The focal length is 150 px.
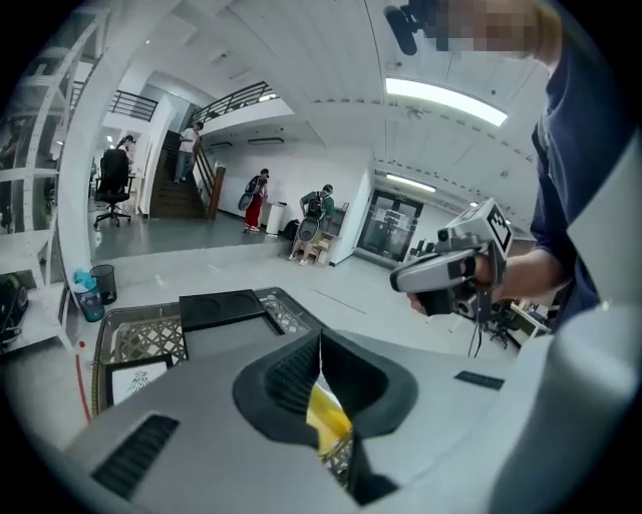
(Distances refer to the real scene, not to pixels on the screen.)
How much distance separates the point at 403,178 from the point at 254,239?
11.516 feet

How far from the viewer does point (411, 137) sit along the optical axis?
1.992m

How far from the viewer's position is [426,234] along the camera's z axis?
458.6 cm

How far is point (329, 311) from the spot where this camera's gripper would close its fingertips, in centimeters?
180.2

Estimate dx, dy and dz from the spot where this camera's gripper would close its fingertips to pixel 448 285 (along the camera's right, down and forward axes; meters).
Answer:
(0.139, -0.020, 0.031)

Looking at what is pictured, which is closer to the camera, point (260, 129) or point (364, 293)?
point (364, 293)

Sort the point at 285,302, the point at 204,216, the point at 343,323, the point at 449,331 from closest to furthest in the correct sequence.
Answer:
the point at 285,302 < the point at 343,323 < the point at 449,331 < the point at 204,216

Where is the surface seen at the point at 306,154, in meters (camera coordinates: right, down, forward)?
(-0.348, -2.548, 3.355)

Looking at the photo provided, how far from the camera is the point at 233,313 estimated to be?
0.319 meters

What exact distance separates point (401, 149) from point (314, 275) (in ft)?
10.139

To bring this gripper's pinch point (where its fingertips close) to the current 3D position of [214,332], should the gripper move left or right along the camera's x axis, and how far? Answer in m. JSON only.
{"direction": "left", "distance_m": 0.232}

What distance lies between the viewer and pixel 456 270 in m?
0.138

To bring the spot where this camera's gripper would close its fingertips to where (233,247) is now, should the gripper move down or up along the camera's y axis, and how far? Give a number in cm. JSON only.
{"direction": "up", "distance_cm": 18.0}

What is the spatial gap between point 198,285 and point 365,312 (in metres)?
2.117

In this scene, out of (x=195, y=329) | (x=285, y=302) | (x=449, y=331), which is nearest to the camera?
(x=195, y=329)

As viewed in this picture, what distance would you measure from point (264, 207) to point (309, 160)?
5.658ft

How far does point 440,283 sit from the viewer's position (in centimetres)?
14.4

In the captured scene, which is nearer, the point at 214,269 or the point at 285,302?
the point at 285,302

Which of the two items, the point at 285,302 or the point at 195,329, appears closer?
the point at 195,329

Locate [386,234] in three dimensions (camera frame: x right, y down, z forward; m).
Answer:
(2.442, -0.802, 5.294)

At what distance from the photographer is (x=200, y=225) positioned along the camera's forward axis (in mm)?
2461

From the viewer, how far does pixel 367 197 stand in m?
4.196

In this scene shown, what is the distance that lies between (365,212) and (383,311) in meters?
3.942

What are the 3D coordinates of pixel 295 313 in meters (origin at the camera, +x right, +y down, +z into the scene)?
(-0.091, 0.211, 0.530)

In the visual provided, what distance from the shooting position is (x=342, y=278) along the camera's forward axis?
2.957 meters

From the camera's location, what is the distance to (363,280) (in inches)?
125.18

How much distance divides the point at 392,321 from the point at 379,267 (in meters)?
3.092
